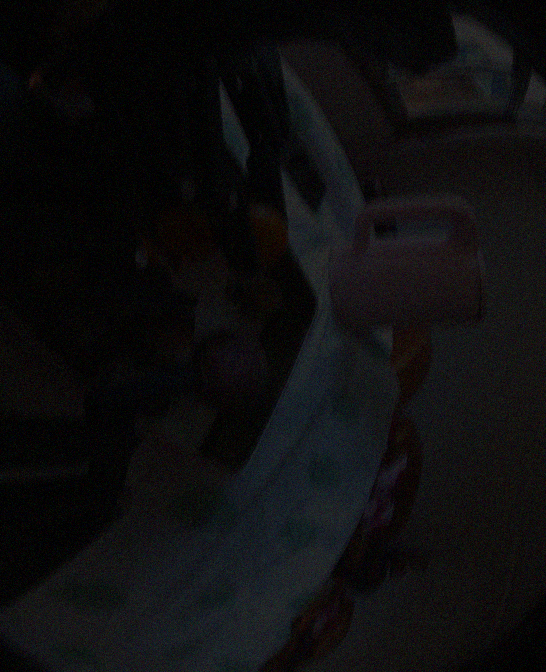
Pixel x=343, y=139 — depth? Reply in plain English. Measured from the camera, pixel x=343, y=139 is 55in away.
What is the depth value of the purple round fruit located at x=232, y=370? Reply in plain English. Seen from the camera, the purple round fruit located at x=232, y=370 lies at a depth of 5in.
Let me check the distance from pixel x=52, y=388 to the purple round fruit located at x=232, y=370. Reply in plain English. From pixel x=52, y=388 to the purple round fruit located at x=232, y=370 it is 4in.
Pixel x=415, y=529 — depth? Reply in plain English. From the look of it, pixel x=415, y=529 is 93in from the camera.
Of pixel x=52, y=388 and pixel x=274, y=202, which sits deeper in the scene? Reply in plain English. Checking pixel x=52, y=388 against pixel x=274, y=202, the farther from the camera turns out to be pixel x=274, y=202.
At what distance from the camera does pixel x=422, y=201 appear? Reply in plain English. Along the camera's viewing axis, pixel x=422, y=201 is 9in out.
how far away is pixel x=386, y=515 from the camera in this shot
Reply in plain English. Looking through the camera, pixel x=386, y=515 is about 82in away.
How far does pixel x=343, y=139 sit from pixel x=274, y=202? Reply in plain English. Going straight from pixel x=274, y=202 to pixel x=343, y=139 covers 78in.
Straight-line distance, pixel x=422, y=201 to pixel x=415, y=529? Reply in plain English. Between pixel x=422, y=201 and pixel x=415, y=529, the distance is 162in.
